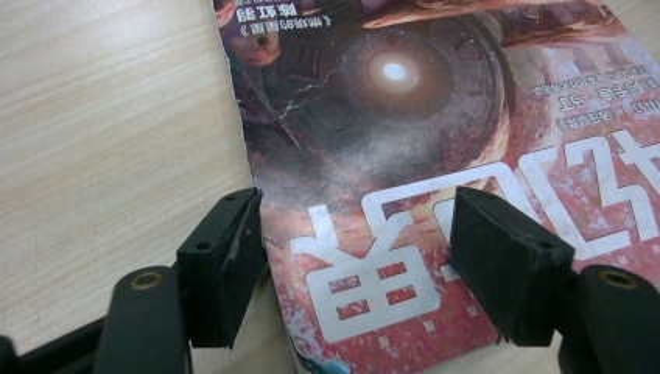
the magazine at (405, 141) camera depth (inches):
4.3
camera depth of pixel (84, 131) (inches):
4.9
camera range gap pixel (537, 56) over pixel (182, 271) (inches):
3.1
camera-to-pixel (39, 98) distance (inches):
5.1
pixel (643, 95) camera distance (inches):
5.3
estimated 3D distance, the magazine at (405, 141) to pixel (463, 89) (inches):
1.5
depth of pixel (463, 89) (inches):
5.0
